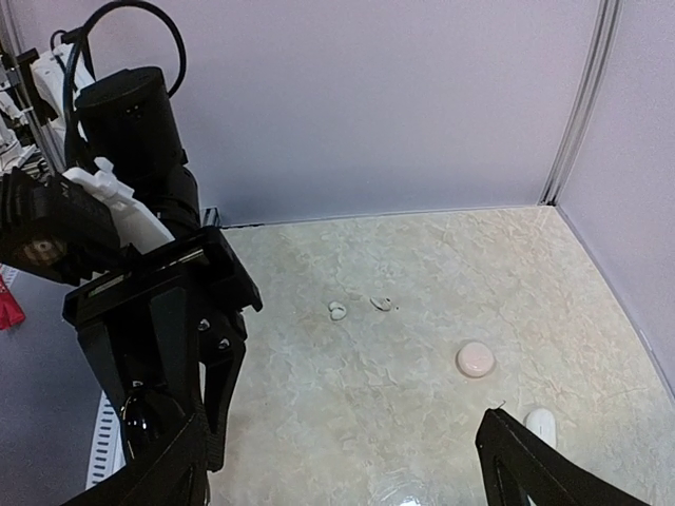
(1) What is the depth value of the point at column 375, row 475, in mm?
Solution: Roughly 347 millimeters from the viewpoint.
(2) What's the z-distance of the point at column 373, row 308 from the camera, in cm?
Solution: I'd estimate 51.3 centimeters.
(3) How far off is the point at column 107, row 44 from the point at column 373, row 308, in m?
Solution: I get 0.586 meters.
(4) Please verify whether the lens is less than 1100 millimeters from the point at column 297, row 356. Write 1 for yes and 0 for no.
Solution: 1
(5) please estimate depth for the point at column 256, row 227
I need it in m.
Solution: About 0.642 meters from the camera.
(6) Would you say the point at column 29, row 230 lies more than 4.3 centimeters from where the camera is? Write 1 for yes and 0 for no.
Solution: 1
